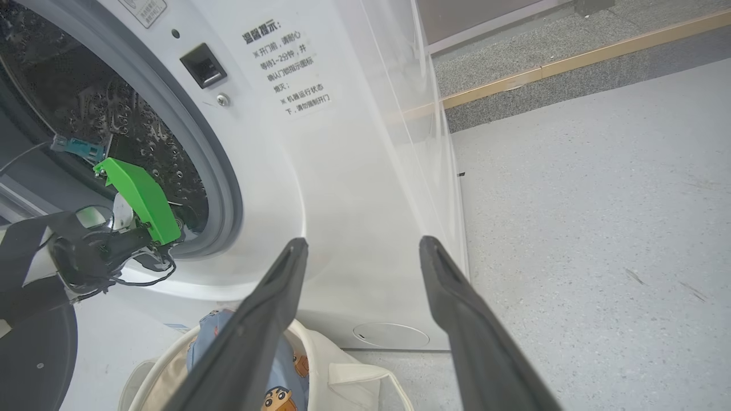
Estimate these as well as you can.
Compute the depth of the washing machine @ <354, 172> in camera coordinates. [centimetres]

19.8 centimetres

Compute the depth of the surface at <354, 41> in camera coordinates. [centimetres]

14.4 centimetres

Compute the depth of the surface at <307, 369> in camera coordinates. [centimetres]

39.7 centimetres

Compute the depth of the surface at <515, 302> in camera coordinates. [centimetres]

46.6 centimetres

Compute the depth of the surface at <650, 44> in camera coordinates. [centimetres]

63.6 centimetres

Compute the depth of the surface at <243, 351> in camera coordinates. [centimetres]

6.3 centimetres

